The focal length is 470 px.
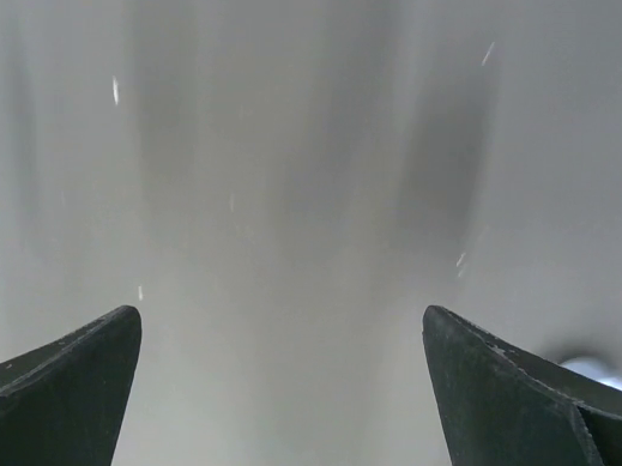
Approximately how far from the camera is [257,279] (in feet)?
0.776

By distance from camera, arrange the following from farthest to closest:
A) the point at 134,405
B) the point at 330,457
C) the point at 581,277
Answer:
the point at 134,405 → the point at 330,457 → the point at 581,277

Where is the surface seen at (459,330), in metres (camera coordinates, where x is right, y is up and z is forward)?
(0.038, -0.025, 0.120)

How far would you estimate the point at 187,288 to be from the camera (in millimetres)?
249

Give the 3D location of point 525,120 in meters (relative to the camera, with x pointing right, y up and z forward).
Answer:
(0.084, 0.044, 0.187)

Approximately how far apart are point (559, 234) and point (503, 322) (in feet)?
0.149

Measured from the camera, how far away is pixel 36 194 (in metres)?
0.257

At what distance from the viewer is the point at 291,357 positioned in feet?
0.802

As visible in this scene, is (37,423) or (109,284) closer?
(37,423)

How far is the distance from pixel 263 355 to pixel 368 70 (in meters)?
0.151

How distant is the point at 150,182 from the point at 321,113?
9.5cm

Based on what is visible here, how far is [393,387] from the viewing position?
0.234 m

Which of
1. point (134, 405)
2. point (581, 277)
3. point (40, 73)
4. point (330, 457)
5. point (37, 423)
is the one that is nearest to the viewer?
point (37, 423)

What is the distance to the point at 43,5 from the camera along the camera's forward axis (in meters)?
0.224

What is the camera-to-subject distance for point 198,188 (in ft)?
0.756

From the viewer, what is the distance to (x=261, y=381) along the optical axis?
0.832 ft

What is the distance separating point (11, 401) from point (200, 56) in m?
0.173

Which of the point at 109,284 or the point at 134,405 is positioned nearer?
the point at 109,284

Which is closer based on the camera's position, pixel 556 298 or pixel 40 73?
pixel 556 298

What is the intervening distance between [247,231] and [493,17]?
0.137 metres

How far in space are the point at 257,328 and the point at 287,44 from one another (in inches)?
5.45

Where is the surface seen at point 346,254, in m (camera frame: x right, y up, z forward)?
(0.017, -0.010, 0.221)

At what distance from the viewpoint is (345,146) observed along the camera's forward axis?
0.680 ft
